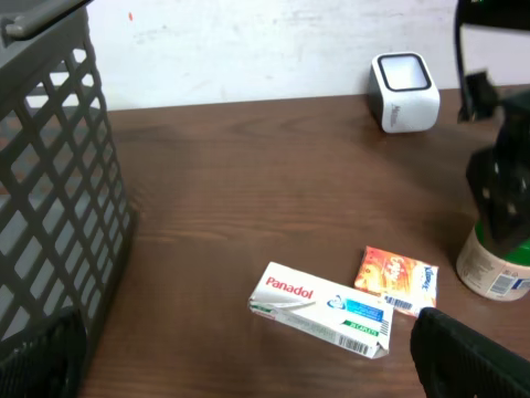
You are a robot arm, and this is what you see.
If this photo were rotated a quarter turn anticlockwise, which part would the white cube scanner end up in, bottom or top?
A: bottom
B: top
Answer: B
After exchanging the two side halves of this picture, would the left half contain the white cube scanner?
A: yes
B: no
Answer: A
